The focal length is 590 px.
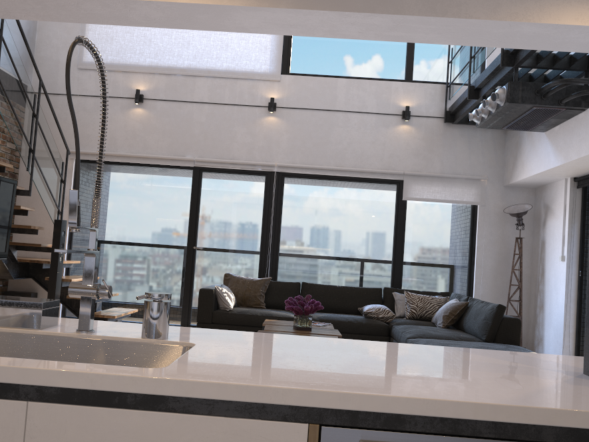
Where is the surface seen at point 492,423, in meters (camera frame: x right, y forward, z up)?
(0.39, 1.18, -0.40)

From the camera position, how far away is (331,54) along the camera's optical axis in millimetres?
7657

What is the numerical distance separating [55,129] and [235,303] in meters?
3.39

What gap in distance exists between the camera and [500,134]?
7472 millimetres

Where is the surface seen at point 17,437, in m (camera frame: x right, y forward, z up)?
(-0.56, 1.20, -0.44)

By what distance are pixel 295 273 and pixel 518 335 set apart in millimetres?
3072

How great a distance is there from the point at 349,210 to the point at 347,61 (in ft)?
6.31

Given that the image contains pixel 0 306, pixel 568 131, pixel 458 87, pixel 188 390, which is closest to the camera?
pixel 188 390

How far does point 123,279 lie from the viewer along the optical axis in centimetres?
753

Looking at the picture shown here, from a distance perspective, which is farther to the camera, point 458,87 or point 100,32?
point 100,32

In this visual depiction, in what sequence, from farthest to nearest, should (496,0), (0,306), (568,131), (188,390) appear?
(568,131), (496,0), (0,306), (188,390)

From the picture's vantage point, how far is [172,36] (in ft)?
25.1

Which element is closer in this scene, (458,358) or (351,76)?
(458,358)

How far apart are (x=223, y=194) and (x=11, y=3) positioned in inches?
179

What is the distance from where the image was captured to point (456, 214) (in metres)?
7.50

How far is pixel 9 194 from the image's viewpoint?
551 cm

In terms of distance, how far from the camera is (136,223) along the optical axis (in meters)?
7.57

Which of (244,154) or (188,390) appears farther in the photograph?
(244,154)

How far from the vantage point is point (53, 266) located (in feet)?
20.9

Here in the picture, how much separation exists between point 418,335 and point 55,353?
4051 mm

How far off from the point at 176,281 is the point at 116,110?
2333 millimetres

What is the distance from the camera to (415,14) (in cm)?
298

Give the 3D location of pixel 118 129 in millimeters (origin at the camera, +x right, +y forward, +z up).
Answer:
(-2259, 7584, 1176)
